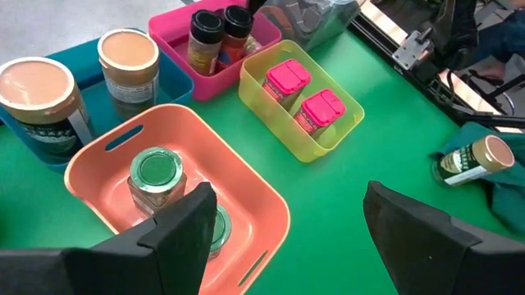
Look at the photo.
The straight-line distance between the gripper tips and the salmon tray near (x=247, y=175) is 204 mm.
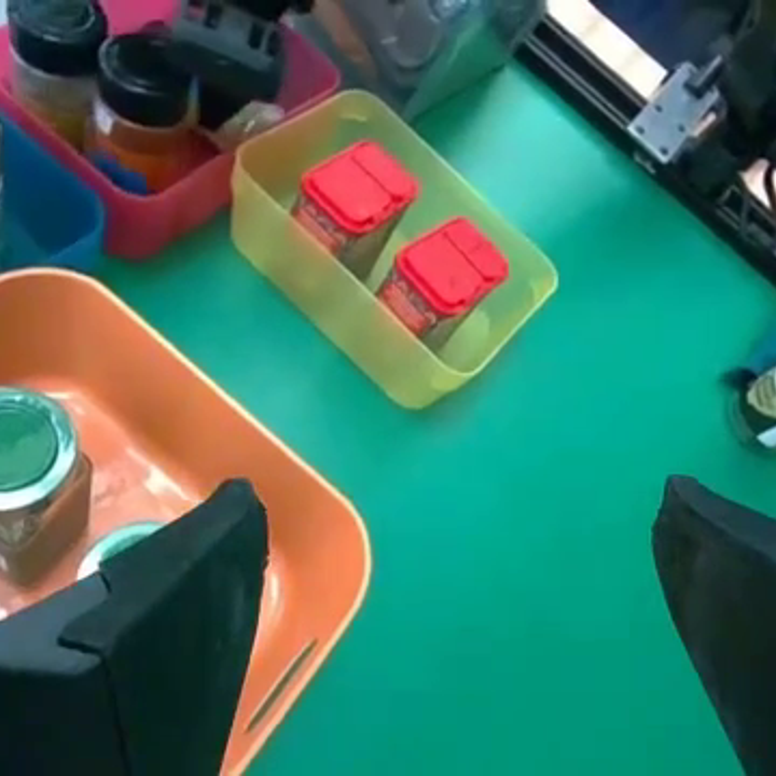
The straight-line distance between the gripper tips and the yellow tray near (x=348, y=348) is 323 mm.
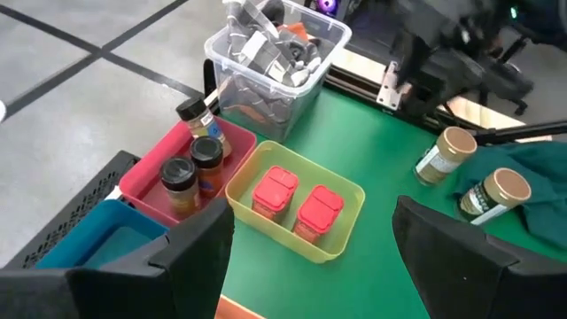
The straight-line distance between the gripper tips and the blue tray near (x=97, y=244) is 396 mm.
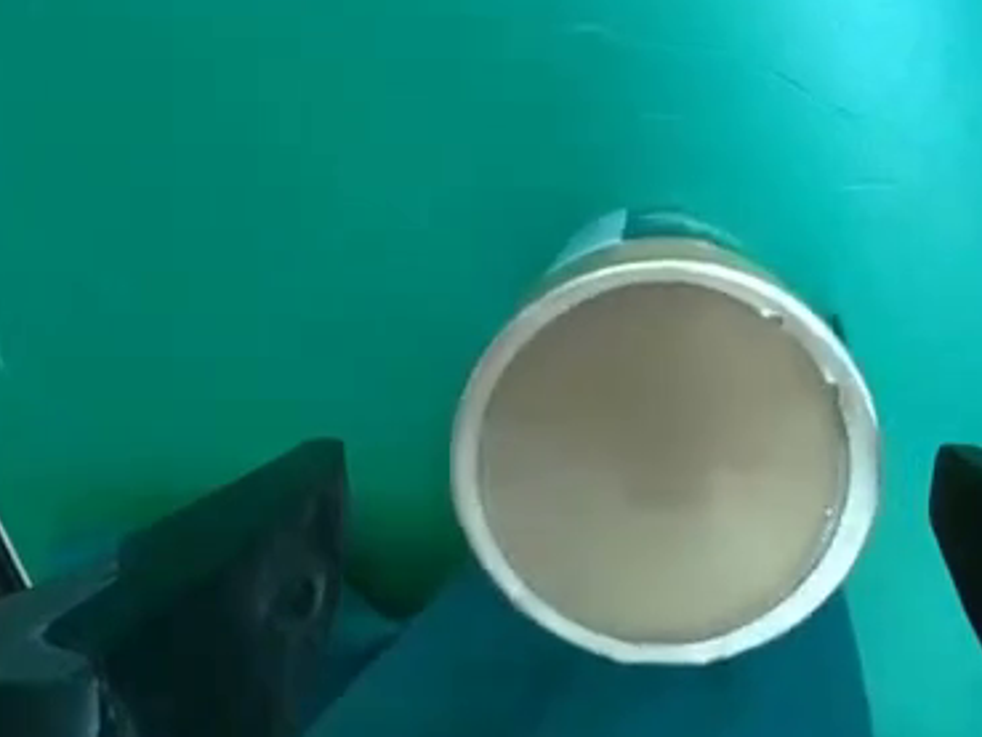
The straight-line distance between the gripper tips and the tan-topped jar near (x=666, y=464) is 8 mm.
